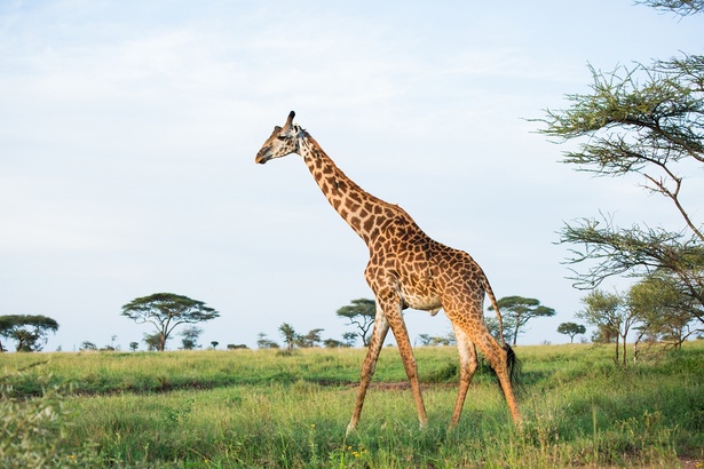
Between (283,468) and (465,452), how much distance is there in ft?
4.97

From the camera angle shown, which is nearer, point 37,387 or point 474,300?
point 474,300

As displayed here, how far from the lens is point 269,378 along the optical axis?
17.4 metres

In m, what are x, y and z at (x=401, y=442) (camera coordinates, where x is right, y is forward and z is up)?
(0.44, 6.86, -1.88)

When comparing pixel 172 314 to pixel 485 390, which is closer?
pixel 485 390

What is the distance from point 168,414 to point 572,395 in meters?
6.18

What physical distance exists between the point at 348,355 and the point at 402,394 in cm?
1051

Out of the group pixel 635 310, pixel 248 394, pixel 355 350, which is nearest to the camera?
pixel 248 394

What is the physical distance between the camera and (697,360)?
15352 millimetres

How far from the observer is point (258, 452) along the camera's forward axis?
6.43 m

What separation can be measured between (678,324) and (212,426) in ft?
60.6

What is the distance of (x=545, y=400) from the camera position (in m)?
10.7

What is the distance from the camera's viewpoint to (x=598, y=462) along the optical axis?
6.55 metres

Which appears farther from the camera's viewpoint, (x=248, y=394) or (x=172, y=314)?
(x=172, y=314)

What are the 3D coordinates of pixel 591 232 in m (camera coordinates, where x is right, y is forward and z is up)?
(4.22, 13.37, 0.03)

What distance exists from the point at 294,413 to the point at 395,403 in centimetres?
193

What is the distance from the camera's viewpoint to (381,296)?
8.20 m

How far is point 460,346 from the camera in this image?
8.22 meters

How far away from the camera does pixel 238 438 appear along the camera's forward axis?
269 inches

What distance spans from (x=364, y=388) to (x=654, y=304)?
1111cm

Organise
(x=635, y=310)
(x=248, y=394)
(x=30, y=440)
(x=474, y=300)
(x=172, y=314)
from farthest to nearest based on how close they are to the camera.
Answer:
(x=172, y=314) → (x=635, y=310) → (x=248, y=394) → (x=474, y=300) → (x=30, y=440)

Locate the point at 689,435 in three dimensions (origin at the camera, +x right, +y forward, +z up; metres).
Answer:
(3.54, 7.95, -2.11)

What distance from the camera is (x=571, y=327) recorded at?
4447 cm
